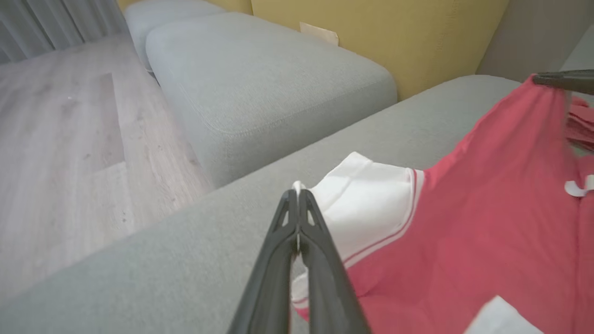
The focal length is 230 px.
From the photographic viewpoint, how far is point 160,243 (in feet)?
0.849

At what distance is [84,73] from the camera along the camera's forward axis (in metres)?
1.685

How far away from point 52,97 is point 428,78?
218.7 centimetres

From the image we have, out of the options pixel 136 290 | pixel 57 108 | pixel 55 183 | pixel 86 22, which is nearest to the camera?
pixel 136 290

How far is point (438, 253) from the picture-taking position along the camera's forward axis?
0.716 ft

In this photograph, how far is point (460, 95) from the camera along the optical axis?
45.7cm

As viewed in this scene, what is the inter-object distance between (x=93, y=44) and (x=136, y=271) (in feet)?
10.611

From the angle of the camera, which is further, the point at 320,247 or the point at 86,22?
the point at 86,22

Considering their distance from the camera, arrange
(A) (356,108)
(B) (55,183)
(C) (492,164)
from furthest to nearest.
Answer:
(B) (55,183) → (A) (356,108) → (C) (492,164)

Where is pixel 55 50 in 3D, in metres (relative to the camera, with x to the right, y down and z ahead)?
(-2.606, -1.361, 2.272)

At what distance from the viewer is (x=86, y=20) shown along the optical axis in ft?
7.655

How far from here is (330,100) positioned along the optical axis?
21.18 inches

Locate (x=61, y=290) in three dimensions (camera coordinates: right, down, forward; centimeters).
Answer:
(-25.5, 12.4, 22.9)

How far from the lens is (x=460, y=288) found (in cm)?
19.3

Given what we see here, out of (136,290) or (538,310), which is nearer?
(538,310)

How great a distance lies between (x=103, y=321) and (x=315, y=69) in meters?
0.621

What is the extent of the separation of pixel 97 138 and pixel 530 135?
1.495 m

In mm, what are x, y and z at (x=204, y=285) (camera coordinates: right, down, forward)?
(-88, 104, 213)

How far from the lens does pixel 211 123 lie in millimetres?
491

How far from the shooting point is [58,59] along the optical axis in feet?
6.672

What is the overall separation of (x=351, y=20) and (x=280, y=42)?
246 millimetres

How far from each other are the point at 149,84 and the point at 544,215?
1866 mm

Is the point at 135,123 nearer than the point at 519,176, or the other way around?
the point at 519,176
